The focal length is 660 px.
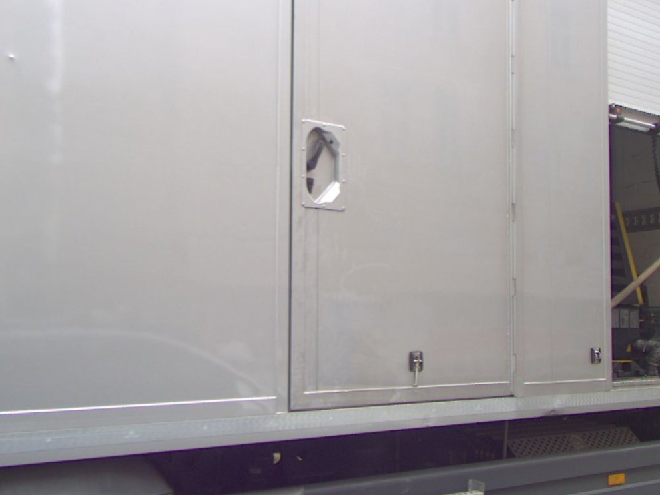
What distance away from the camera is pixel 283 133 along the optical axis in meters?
2.23

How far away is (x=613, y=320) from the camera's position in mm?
3139

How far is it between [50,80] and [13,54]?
114mm

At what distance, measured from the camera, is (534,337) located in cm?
276

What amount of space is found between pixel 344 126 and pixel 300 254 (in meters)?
0.47

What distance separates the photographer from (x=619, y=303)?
3845 millimetres

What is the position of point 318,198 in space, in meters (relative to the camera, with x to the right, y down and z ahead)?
(-0.04, -0.17, 2.32)

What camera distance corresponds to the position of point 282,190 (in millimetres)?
2207

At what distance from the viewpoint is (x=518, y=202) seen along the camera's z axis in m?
2.86

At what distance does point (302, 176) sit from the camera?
2.29 metres

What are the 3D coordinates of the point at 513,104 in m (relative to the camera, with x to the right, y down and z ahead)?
(0.75, -0.56, 2.83)

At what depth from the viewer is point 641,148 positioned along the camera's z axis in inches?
164

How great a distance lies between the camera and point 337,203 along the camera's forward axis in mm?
2359

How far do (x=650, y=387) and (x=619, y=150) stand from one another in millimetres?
1653

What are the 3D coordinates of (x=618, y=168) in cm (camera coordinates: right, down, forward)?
(181, -47, 434)
